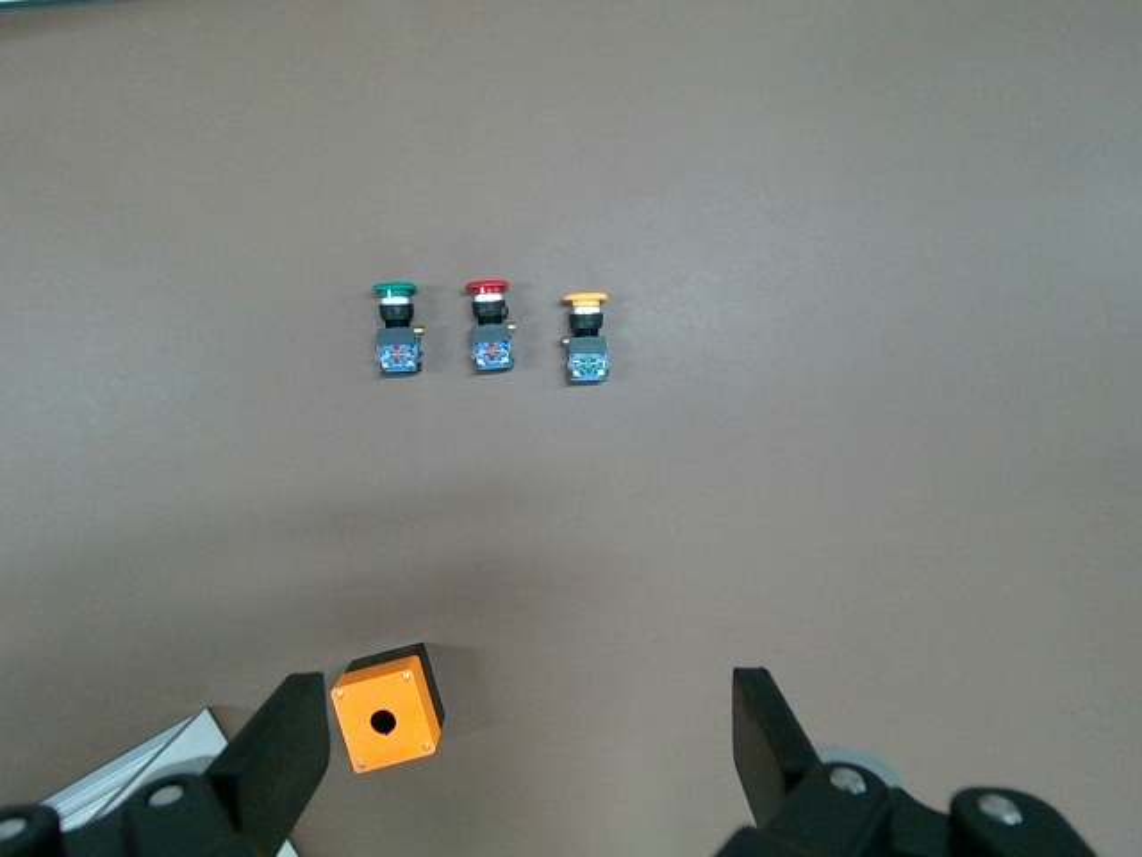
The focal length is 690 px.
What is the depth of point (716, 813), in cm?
66.9
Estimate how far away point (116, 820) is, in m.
0.102
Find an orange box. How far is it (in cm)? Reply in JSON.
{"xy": [386, 697], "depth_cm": 58.4}
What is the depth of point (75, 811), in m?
0.524
